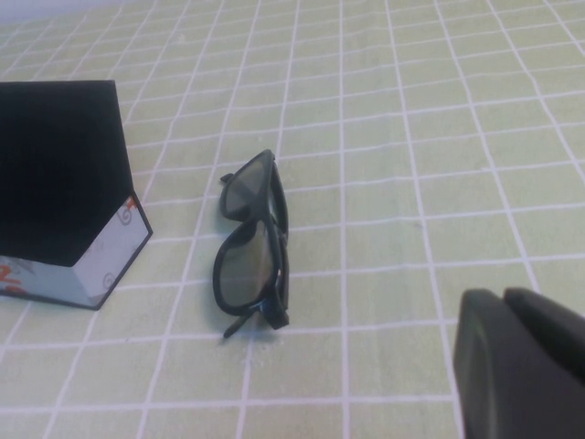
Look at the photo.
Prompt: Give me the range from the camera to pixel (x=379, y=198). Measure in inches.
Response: The depth is 13.9 in.

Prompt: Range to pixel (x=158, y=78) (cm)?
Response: Estimated at 54.1 cm.

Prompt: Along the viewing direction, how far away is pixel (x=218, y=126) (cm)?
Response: 45.0 cm or so.

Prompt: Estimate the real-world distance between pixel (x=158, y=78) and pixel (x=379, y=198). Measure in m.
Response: Just about 0.293 m.

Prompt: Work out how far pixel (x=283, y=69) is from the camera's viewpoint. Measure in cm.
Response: Around 50.4 cm.

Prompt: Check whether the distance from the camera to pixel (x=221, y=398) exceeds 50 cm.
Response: No

